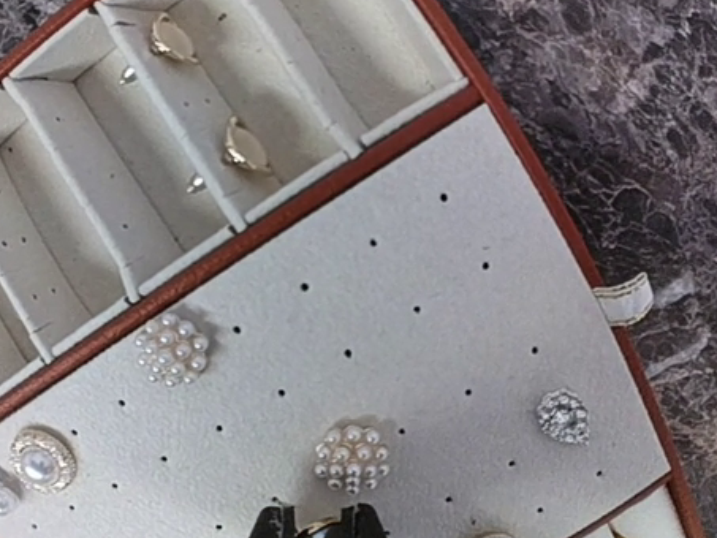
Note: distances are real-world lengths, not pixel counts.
The distance separating the spot at pixel column 35, row 83 and the spot at pixel column 383, row 456 is roughly ten centimetres.
The estimated depth of the spot at pixel column 174, row 102 from the camera is nine centimetres.
The distance from the camera to the spot at pixel column 268, row 187 comes out to ten centimetres.
Looking through the camera, the spot at pixel column 35, row 83 is about nine centimetres away.
The distance from the camera to the spot at pixel column 383, row 456 is ten centimetres.
From where the picture was taken, the spot at pixel column 510, row 390 is about ten centimetres away.
The z-distance from the camera to the spot at pixel column 315, row 16 is eleven centimetres.
The camera is separated from the spot at pixel column 168, row 524 by ten centimetres.
